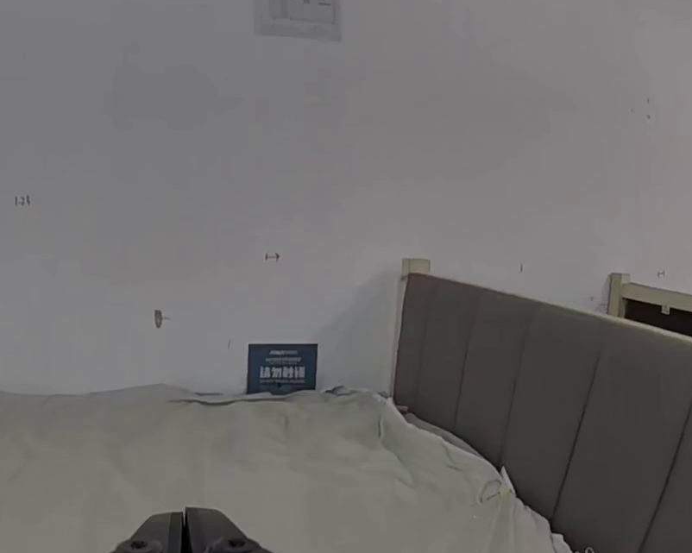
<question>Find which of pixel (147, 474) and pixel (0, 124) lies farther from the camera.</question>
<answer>Pixel (0, 124) is further.</answer>
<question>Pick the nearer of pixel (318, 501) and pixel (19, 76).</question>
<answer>It's pixel (318, 501).</answer>
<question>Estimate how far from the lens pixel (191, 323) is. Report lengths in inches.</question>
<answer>44.3 inches or so.</answer>
